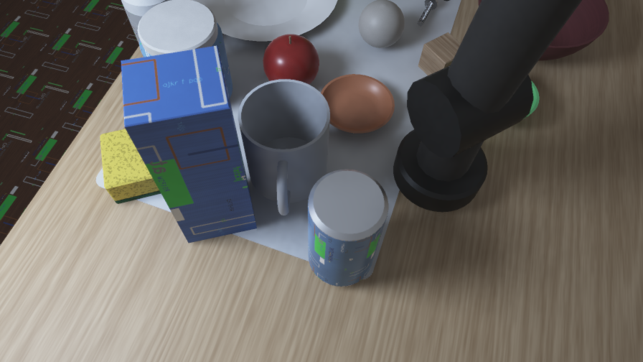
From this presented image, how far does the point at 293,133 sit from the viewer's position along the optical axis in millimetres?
555

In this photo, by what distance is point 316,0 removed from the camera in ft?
2.223

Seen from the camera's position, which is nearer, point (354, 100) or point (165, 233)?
point (165, 233)

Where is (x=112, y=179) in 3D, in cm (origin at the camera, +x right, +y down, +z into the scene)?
(-21.6, -0.1, 49.0)

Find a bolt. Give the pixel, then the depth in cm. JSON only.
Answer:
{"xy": [427, 10], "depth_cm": 66.6}

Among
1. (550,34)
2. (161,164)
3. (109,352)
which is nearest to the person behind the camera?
(550,34)

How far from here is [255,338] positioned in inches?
17.66

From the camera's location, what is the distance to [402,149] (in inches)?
20.41

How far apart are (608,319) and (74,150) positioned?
599 millimetres

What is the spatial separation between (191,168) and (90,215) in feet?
0.647

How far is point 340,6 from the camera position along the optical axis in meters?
0.685

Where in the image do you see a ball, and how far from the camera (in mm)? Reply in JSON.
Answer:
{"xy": [381, 24], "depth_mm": 597}

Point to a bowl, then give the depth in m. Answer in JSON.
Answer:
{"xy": [358, 103], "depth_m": 0.590}

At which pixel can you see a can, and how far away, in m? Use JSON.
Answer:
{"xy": [344, 225], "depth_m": 0.374}

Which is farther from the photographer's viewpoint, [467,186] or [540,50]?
[467,186]

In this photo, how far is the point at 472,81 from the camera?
372 mm

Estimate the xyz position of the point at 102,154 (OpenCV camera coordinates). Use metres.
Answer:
(-0.232, -0.028, 0.505)

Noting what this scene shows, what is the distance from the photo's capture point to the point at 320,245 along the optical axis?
403mm

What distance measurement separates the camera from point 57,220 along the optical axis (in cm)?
50.6

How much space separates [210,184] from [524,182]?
35.4 centimetres

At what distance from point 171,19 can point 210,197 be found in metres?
0.212
